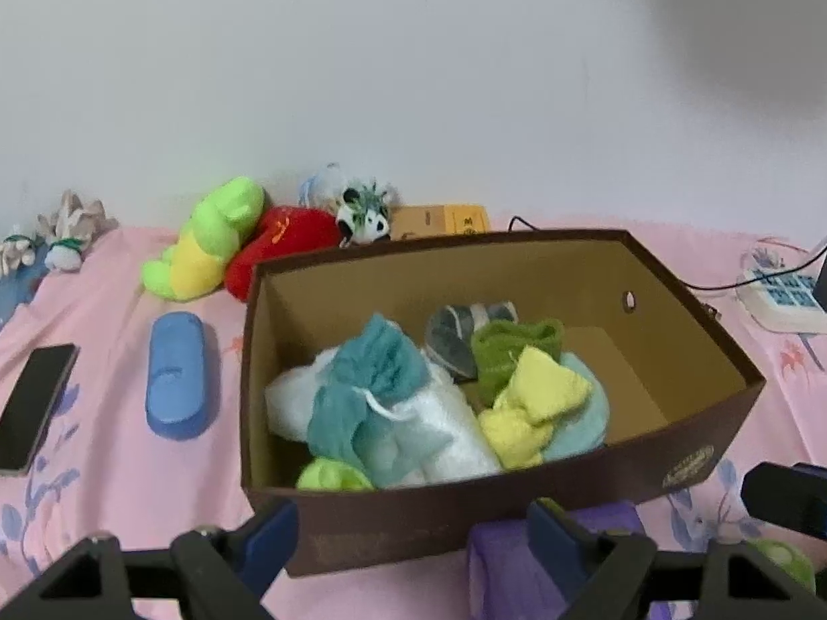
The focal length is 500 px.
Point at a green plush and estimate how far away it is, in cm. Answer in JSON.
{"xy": [498, 343], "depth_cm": 34.0}
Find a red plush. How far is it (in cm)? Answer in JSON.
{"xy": [287, 228], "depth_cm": 50.6}
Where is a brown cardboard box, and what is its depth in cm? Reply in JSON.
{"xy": [681, 385], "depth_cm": 35.9}
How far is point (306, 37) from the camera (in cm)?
45.7
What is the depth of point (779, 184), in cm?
55.8
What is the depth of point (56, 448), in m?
0.37
